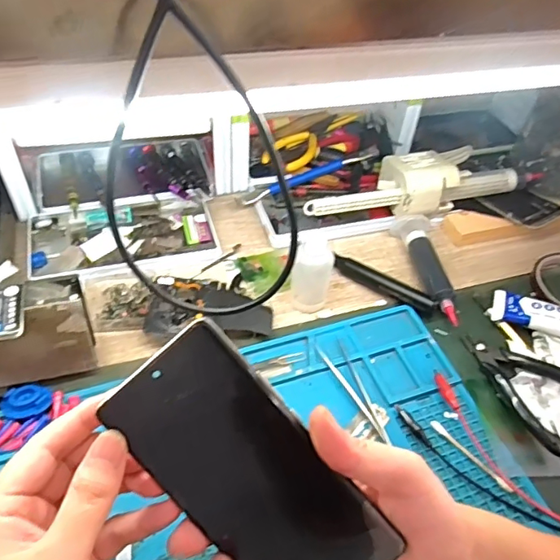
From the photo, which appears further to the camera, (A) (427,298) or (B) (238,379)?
(A) (427,298)

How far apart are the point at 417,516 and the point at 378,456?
4.1 cm

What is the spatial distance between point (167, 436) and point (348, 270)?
11.33 inches

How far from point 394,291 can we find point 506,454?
0.17 metres

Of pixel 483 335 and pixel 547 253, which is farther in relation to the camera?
pixel 547 253

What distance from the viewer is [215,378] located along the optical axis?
0.26 metres

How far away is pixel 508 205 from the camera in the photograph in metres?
0.58

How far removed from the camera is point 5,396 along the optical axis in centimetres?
38.1

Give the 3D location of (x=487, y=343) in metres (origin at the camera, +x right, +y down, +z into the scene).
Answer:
(0.186, 0.057, 0.457)

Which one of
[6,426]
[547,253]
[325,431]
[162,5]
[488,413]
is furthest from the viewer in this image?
[547,253]

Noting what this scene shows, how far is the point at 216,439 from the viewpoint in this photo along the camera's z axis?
10.39 inches

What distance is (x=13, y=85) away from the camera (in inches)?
17.46

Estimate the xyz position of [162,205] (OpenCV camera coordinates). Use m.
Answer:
(-0.129, -0.082, 0.564)

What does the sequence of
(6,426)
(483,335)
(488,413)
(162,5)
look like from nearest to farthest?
(162,5) → (6,426) → (488,413) → (483,335)

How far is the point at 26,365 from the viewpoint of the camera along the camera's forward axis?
1.253ft

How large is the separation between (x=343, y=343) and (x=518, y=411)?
149 mm

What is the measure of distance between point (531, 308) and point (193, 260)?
0.32 metres

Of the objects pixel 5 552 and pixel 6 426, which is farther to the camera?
pixel 6 426

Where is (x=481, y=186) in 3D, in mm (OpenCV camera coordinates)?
(216, -100, 550)

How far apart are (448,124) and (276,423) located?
577 millimetres

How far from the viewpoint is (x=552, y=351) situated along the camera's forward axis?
1.480ft

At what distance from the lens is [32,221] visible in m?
0.51

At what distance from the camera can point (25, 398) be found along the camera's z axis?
38.1cm
